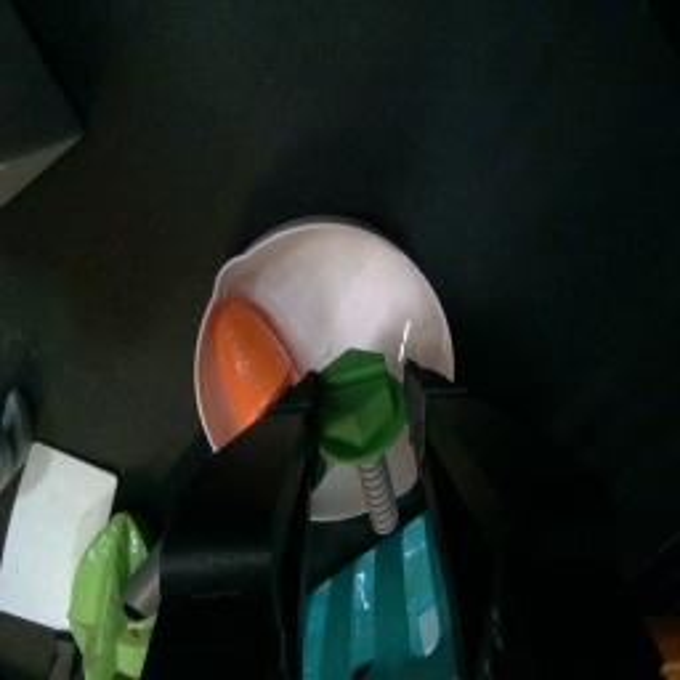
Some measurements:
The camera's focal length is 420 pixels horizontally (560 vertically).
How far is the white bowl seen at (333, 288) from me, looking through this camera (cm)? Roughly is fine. 22 cm, roughly.
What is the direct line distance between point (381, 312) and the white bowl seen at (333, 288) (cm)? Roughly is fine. Straight line: 3 cm.
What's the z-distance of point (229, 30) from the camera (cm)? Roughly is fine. Depth: 19 cm.
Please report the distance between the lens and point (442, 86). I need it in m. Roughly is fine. 0.20 m or so.
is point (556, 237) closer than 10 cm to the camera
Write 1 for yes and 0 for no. 0
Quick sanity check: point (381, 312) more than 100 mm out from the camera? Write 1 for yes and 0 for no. 1
